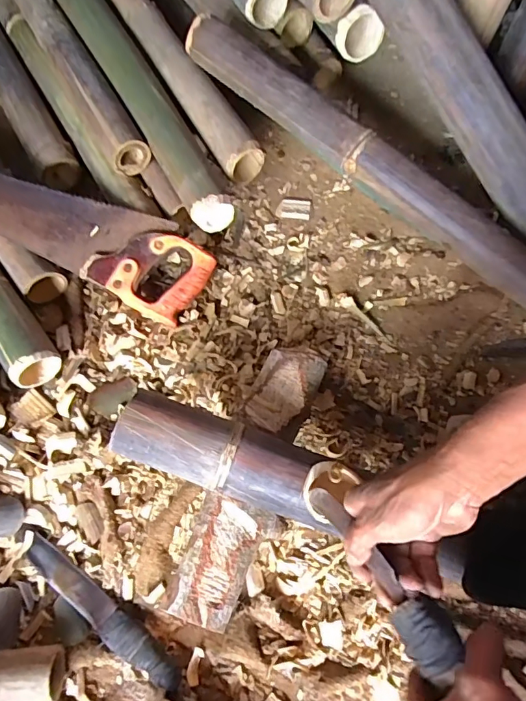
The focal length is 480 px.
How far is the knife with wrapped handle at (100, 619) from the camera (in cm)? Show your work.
Endpoints: (29, 545), (178, 687)
Real size ≈ 23.0 cm
Size in pixels = √((178 - 29)² + (687 - 545)²) = 206 px
Depth = focal length · real size / size in pixels = 480 · 23.0 / 206 = 53.6 cm
